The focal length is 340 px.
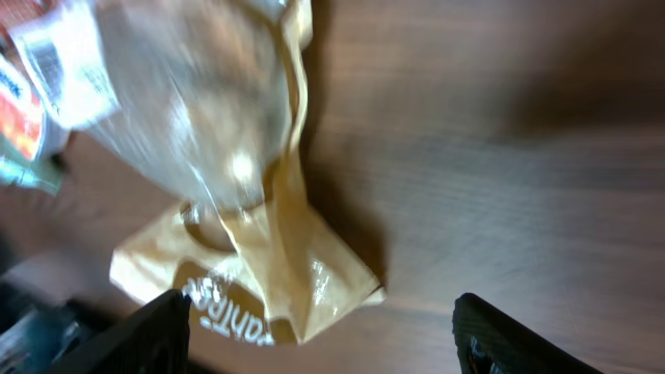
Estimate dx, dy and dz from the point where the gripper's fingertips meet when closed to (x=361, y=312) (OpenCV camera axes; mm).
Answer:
(19, 41, 108)

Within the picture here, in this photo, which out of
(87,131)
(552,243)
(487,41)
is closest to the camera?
(487,41)

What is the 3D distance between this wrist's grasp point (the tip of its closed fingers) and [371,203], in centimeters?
7.1

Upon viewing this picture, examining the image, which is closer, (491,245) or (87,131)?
(491,245)

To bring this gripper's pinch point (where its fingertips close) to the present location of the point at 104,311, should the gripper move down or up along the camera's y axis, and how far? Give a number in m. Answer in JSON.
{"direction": "down", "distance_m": 0.138}

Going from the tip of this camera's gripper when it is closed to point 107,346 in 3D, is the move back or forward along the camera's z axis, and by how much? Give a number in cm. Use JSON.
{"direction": "back", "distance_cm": 3.2}

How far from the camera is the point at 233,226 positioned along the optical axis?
0.165 meters

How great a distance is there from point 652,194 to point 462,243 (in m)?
0.064

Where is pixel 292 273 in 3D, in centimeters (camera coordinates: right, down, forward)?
(-1.8, 4.4, 16.7)

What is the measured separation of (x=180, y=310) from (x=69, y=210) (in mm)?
331

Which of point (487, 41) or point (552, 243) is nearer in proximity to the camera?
point (487, 41)

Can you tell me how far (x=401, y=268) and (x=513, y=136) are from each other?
8.4cm

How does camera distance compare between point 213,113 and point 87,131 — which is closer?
point 213,113

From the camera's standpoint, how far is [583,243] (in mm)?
123

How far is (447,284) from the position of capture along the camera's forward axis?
16.1 centimetres

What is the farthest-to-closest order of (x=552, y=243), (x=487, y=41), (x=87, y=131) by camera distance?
1. (x=87, y=131)
2. (x=552, y=243)
3. (x=487, y=41)

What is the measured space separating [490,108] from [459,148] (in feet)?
0.059

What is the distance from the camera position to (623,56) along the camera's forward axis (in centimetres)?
9.3

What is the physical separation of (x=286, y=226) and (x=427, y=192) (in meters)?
0.067

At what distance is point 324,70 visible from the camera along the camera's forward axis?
135mm

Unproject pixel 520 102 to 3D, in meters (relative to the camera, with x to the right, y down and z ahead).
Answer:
(0.062, -0.027, 0.110)

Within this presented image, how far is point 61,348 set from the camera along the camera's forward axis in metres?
0.454

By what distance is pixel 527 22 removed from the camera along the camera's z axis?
0.098 meters

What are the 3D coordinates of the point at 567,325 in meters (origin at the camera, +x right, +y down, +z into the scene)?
(0.103, 0.060, 0.144)

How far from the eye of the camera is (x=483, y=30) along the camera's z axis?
0.104 m

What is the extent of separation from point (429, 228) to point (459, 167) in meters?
0.033

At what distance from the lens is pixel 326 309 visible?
173 millimetres
